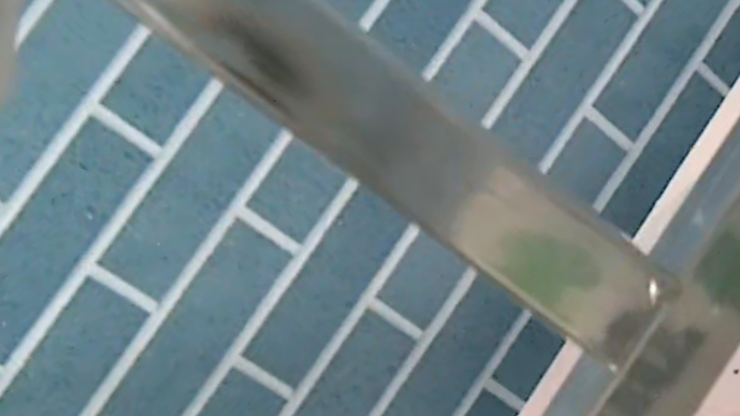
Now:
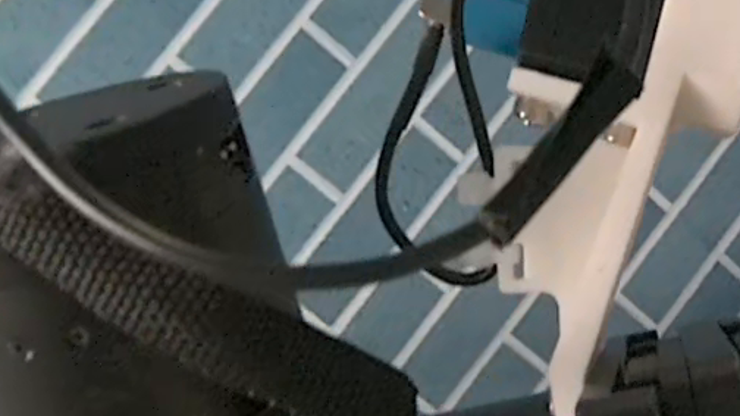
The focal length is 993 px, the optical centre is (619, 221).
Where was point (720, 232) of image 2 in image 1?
hidden
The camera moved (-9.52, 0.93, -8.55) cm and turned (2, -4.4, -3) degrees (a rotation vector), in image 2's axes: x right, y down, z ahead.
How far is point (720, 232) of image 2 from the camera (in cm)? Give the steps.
Match in image 1: hidden, so can't triangulate
Estimated depth ≈ 65.3 cm
